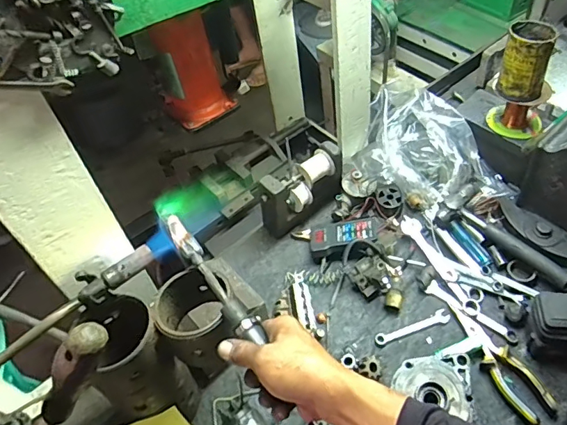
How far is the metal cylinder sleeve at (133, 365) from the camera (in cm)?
56.5
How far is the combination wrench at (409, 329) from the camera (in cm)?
72.5
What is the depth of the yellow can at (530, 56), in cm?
77.5
